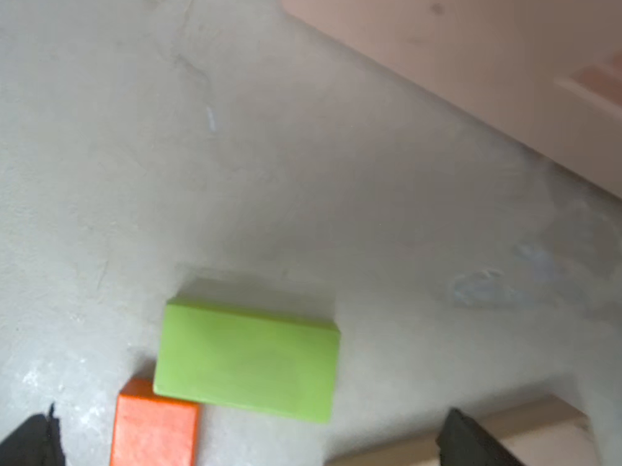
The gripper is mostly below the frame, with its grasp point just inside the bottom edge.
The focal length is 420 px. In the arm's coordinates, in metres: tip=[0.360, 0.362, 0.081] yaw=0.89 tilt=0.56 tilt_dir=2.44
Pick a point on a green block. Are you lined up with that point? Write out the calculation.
Green block: pixel (245, 359)
Where the gripper would land: (250, 386)
Offset right in the image ≈ -0.001 m
Offset up in the image ≈ 0.008 m
Image right, in the arm's axes = (cos(yaw), sin(yaw)) = (cos(0.89), sin(0.89)) = (0.629, 0.777)
Image up, in the arm's axes = (-sin(yaw), cos(yaw)) = (-0.777, 0.629)
Move = offset right × image right + offset up × image up = -0.001 × (0.629, 0.777) + 0.008 × (-0.777, 0.629) = (-0.007, 0.004) m
New position = tip + move = (0.360, 0.362) + (-0.007, 0.004) = (0.353, 0.366) m
Distance to move = √((-0.007)² + 0.004²) = 0.008 m
Lined up (within 0.02 m)? 0.008 < 0.02, so yes
